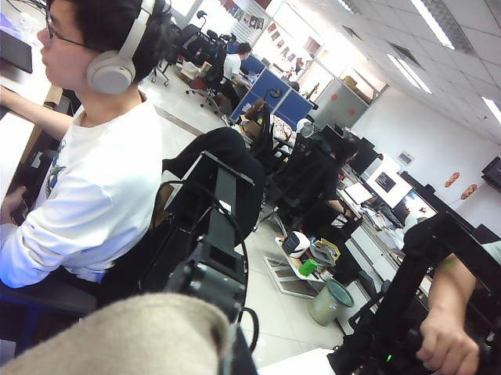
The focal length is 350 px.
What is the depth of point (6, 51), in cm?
125.9
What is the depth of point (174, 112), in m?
5.038
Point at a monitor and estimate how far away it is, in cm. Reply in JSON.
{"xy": [358, 194], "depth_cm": 393.3}
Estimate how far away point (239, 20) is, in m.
6.645
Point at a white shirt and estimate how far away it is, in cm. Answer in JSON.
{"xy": [91, 214], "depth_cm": 76.8}
